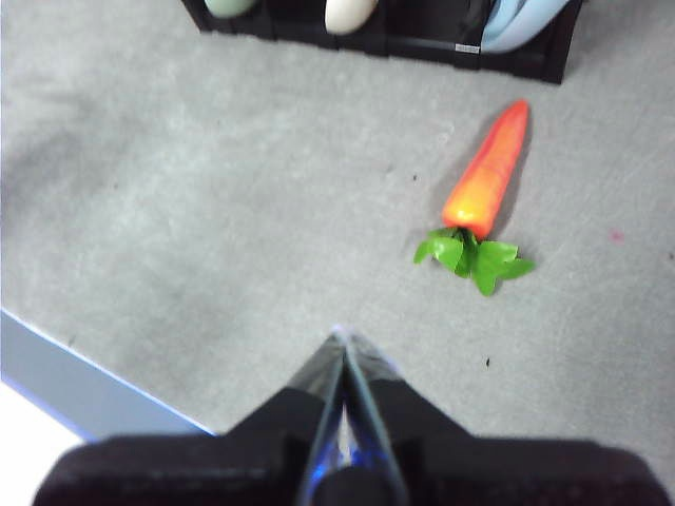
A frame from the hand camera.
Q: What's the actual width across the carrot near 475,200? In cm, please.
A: 3.1 cm
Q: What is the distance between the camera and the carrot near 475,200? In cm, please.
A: 34.9 cm
